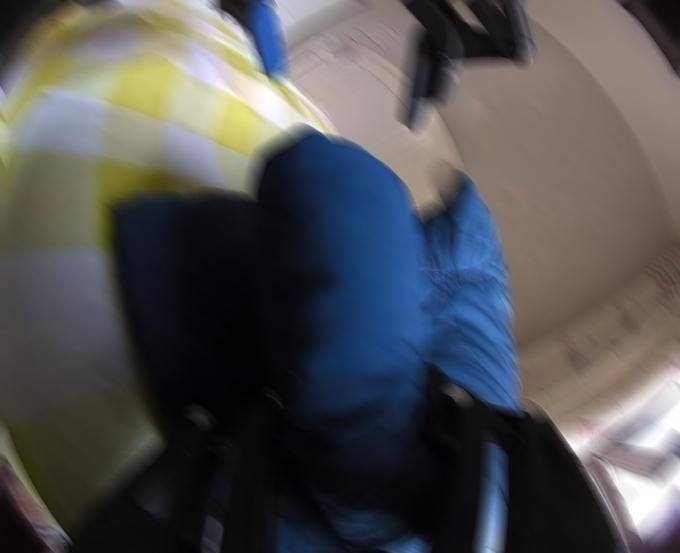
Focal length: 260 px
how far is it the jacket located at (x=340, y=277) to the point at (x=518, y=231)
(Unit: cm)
Roughly 133.1 centimetres.
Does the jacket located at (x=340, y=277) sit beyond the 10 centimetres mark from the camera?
No.
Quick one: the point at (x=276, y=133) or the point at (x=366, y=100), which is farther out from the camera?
The point at (x=366, y=100).
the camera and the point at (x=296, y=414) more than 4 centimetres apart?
Yes.
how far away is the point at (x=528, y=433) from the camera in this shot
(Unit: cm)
Roughly 5.4 centimetres.
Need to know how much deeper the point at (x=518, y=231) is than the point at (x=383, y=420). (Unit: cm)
Roughly 98.6 centimetres.
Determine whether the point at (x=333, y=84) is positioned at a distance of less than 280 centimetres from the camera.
Yes.
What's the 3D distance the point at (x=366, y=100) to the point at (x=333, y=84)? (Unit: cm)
Roughly 26.5 centimetres.
